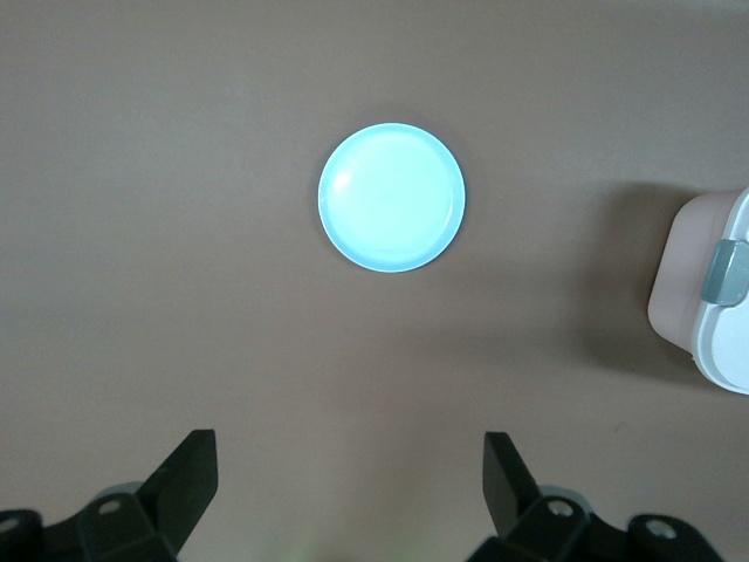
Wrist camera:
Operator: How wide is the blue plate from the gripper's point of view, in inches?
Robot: approx. 7.3 inches
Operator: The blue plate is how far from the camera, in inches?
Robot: approx. 23.1 inches
